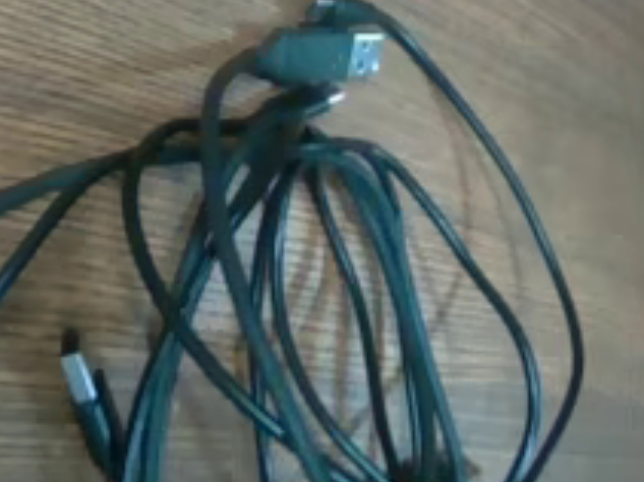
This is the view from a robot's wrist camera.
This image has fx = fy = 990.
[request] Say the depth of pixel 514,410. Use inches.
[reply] 13.8 inches
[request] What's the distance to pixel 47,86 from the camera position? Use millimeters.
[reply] 218 millimeters
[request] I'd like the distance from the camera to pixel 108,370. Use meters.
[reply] 0.226 meters
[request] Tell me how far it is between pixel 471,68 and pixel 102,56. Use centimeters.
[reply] 14.9 centimeters
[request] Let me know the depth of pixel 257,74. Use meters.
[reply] 0.262 meters
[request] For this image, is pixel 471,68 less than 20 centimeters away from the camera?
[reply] No
